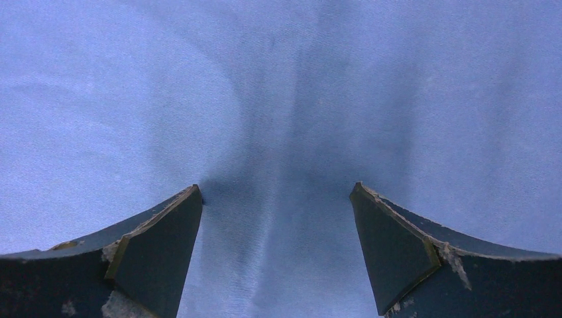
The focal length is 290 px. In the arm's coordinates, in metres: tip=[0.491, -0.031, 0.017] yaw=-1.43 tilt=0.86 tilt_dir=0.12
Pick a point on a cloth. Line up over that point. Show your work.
Cloth: at (272, 101)
Going straight down, the gripper lands at: (276, 190)
Error right in the picture ≈ -0.002 m
Error up in the picture ≈ 0.049 m
Picture right, in the arm's axes = (cos(yaw), sin(yaw)) = (cos(-1.43), sin(-1.43)) = (0.140, -0.990)
Picture up, in the arm's axes = (-sin(yaw), cos(yaw)) = (0.990, 0.140)
Move = error right × picture right + error up × picture up = -0.002 × (0.140, -0.990) + 0.049 × (0.990, 0.140) = (0.048, 0.009) m
New position = tip + move = (0.491, -0.031) + (0.048, 0.009) = (0.539, -0.022) m
Length of the move = √(0.048² + 0.009²) = 0.049 m
Lined up to begin with (within 0.02 m)? 0.049 ≥ 0.02, so no
